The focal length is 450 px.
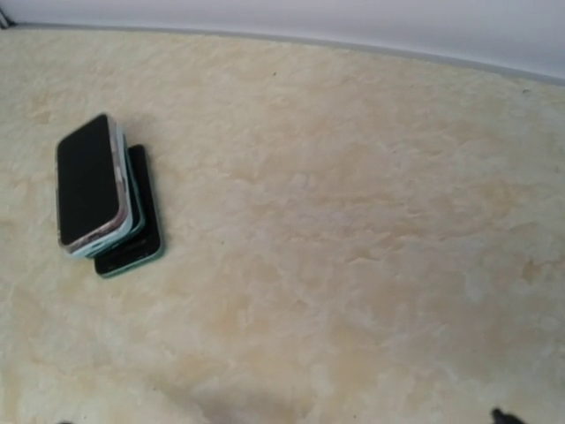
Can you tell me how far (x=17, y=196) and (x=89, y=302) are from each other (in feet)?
0.63

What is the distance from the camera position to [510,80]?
1.483ft

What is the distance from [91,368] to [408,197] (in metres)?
0.31

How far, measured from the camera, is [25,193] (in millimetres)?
484

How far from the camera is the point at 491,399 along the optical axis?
289 mm

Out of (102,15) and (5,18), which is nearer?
(102,15)

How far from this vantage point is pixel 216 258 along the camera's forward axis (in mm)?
392

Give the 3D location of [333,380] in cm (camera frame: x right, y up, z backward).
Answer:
(4.0, -12.3, -31.7)

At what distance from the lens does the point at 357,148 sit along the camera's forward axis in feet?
1.42

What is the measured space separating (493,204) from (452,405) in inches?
7.00

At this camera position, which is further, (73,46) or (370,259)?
(73,46)

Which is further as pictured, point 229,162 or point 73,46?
point 73,46

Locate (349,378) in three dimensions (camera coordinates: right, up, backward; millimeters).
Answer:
(52, -121, -316)

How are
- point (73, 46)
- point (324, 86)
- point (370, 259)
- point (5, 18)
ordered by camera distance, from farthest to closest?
point (5, 18) > point (73, 46) > point (324, 86) > point (370, 259)

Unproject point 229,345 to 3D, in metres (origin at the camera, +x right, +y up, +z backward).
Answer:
(-0.039, -0.105, -0.345)

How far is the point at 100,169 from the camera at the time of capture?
1.370 feet

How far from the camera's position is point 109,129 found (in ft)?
1.45

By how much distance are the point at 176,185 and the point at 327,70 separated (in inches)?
8.57

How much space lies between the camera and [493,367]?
30.0cm

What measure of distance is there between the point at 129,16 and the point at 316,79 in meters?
0.34

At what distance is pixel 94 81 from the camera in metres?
0.58

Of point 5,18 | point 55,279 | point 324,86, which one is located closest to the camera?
point 55,279

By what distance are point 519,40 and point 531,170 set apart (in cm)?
16.1
